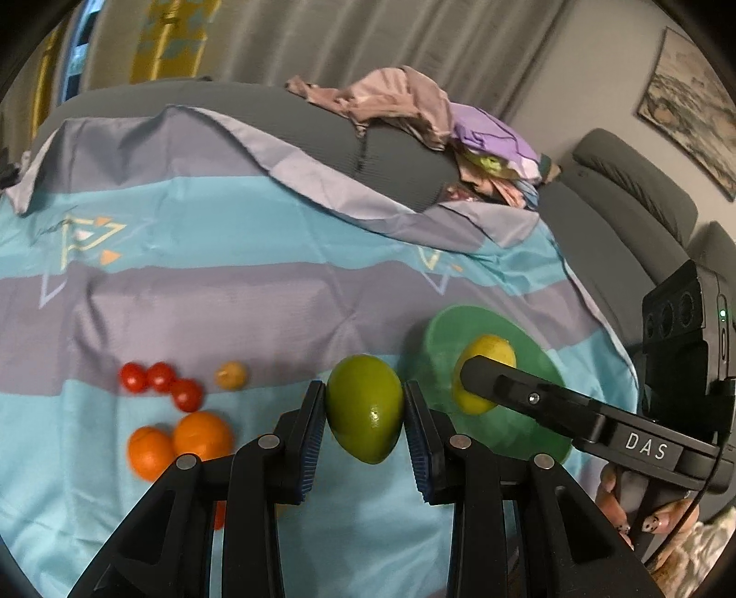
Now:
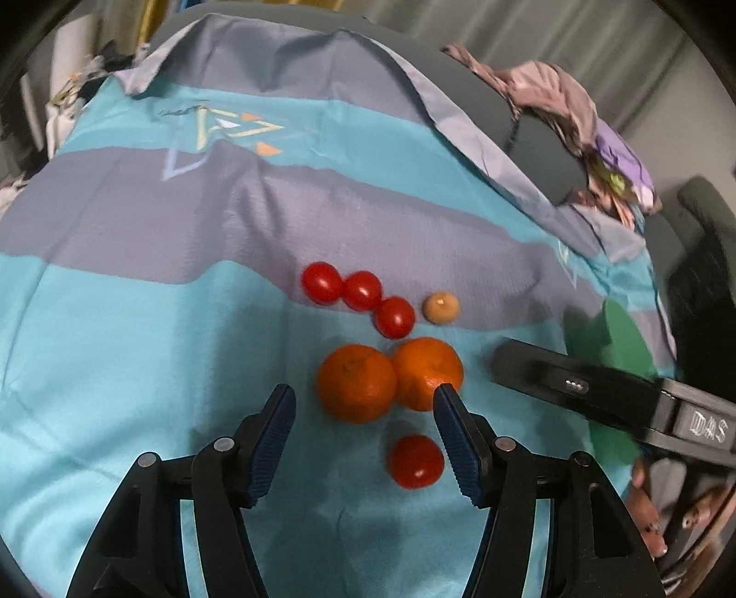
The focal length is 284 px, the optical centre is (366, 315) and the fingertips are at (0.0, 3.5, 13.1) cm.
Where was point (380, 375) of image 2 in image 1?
[152, 449]
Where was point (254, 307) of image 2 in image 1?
[88, 409]
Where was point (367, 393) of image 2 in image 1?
[146, 463]
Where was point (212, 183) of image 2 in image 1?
[65, 309]
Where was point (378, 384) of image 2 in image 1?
[152, 455]
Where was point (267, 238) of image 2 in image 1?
[95, 352]
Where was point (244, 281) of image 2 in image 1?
[80, 392]
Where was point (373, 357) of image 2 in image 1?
[148, 436]
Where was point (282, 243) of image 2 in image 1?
[107, 352]
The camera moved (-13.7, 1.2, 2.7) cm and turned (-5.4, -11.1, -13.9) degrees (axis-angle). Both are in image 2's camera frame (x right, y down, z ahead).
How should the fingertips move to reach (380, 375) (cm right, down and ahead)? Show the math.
Same point in image 1: (152, 449)
Lens distortion: too large to triangulate
Depth by eye ≈ 13.9 cm
Right of the camera = (x − centre x) × depth ÷ focal length = (380 − 366) × 13.9 ÷ 284 = 0.7 cm
Down from the camera = (y − centre y) × depth ÷ focal length = (375 − 315) × 13.9 ÷ 284 = 2.9 cm
Offset = (right, down, depth) − fingertips = (0.7, 2.9, 13.9) − (0.0, 3.5, 13.1) = (0.7, -0.6, 0.8) cm
Is that point where the fingertips would close? maybe
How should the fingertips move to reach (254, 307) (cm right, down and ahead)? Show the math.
Same point in image 1: (88, 409)
Lens distortion: too large to triangulate
Depth by eye ≈ 15.2 cm
Right of the camera ≈ -6.4 cm
Down from the camera ≈ -0.5 cm
Offset = (right, down, depth) − fingertips = (-6.4, -0.5, 15.2) − (0.0, 3.5, 13.1) = (-6.4, -4.0, 2.1) cm
Is that point where the fingertips would close? no
